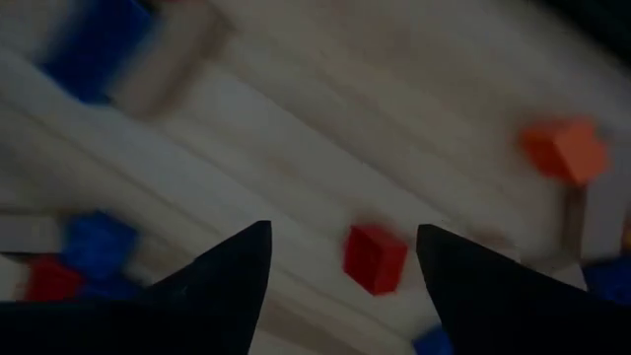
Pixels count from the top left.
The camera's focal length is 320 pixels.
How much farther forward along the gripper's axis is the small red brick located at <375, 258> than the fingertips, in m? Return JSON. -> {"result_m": 0.06}
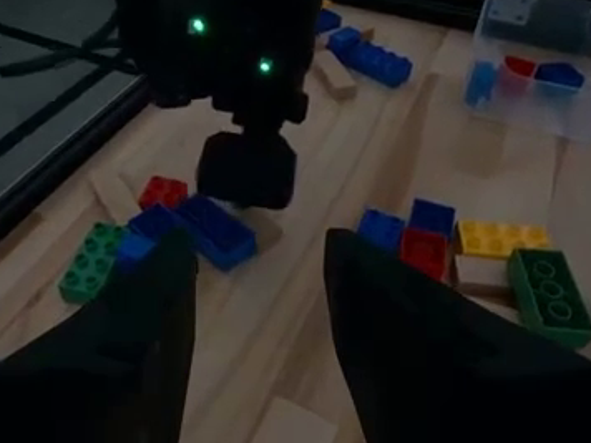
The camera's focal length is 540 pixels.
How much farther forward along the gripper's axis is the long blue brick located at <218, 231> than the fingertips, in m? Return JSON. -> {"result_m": 0.28}
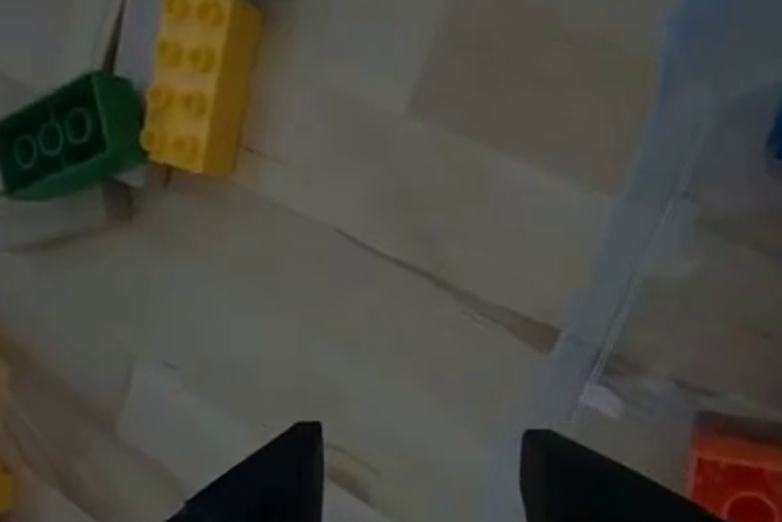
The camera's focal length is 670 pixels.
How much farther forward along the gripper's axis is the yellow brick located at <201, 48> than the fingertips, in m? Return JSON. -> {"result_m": 0.17}
